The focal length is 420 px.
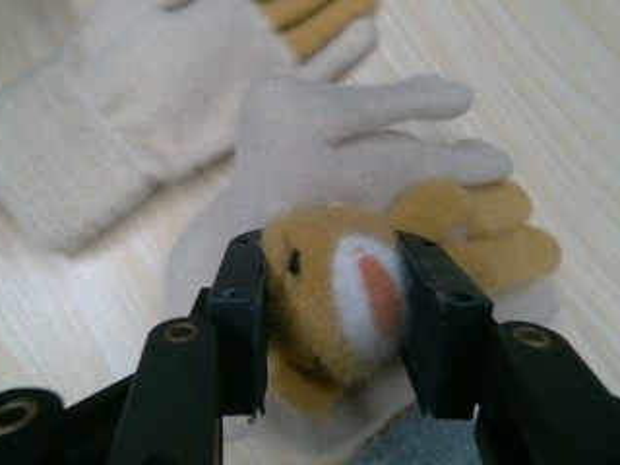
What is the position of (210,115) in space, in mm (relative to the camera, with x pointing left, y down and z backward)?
(44, -51, -182)

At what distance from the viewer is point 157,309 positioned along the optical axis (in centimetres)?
17.3

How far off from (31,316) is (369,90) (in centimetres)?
15.8

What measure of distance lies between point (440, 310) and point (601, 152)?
0.197 meters

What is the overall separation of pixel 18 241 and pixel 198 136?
8.9cm

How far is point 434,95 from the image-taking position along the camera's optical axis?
0.121 meters

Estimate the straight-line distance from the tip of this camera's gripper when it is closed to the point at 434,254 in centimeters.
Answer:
3.6

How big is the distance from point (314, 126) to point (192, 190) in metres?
0.104

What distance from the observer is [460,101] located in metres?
0.129

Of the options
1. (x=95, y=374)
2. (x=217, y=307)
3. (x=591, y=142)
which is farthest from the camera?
(x=591, y=142)

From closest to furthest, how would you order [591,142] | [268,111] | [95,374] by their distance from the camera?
[268,111] → [95,374] → [591,142]

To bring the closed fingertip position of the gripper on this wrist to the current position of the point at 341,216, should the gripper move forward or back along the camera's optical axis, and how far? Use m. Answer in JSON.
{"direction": "back", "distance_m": 0.029}

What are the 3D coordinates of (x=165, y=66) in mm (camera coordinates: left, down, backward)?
(61, -70, -174)

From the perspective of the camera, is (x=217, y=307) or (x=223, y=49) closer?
(x=217, y=307)

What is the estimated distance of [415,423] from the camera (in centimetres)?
16.7

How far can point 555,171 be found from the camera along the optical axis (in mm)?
209

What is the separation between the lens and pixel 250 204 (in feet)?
0.323

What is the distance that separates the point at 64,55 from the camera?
176 mm

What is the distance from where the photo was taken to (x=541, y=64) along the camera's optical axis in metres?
0.223

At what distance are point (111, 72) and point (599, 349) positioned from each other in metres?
0.242

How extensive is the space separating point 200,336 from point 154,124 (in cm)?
13.6

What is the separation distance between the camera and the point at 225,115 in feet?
0.607

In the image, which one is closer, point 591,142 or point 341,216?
point 341,216

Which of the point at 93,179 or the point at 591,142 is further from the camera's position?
the point at 591,142

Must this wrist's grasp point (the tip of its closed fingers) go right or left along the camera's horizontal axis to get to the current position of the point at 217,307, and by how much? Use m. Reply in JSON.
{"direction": "left", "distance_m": 0.018}

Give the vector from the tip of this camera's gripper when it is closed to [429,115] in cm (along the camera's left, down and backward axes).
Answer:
(-3.2, -4.3, -1.2)

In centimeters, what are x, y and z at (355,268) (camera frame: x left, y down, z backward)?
(-0.8, 0.6, -7.5)
